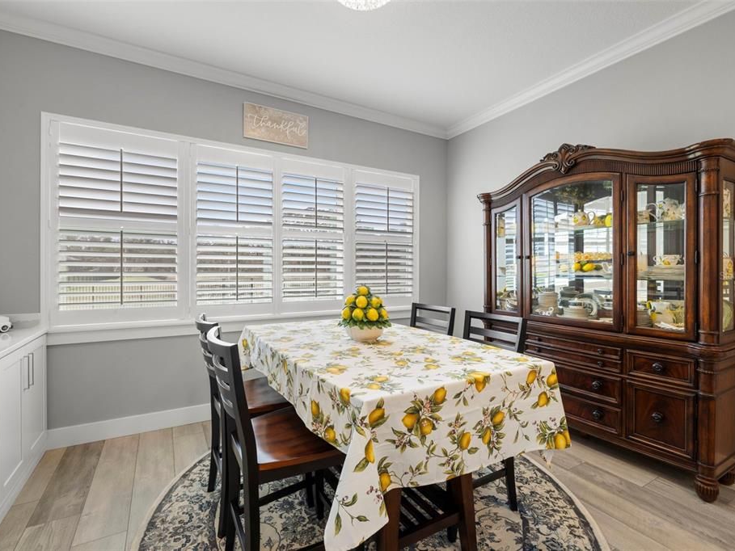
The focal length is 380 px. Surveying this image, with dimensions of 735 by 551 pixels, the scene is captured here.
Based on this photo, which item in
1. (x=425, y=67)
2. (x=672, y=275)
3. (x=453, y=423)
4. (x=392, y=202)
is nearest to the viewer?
(x=453, y=423)

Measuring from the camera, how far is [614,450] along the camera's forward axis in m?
2.61

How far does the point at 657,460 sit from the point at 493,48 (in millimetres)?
2889

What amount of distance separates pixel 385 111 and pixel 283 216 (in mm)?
1477

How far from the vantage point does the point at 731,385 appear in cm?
218

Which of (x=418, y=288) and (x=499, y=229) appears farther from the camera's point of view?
(x=418, y=288)

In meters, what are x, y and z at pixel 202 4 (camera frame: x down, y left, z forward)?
(-1.59, 0.97, 2.20)

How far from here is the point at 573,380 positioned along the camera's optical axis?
8.73 feet

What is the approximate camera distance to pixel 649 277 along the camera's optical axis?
2.35 m

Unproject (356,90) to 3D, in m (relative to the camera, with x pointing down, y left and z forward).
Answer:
(-1.59, 0.10, 3.29)

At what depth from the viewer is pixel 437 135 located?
4.18 m

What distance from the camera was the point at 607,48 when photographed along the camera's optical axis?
275 cm

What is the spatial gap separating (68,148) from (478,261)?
11.4 ft

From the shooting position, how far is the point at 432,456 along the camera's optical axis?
1.22 m

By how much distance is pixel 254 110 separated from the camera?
10.2 feet

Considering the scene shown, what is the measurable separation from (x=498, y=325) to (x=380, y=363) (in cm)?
139

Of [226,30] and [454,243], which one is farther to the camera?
[454,243]

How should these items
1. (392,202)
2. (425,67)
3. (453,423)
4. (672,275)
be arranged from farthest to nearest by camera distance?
(392,202) → (425,67) → (672,275) → (453,423)

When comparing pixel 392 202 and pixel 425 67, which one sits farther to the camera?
pixel 392 202

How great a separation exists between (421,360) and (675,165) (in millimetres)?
1866

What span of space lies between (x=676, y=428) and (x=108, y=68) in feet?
13.8

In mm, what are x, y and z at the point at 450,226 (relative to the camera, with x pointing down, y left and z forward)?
(-538, -910, 4246)

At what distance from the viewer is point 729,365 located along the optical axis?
2.16 meters
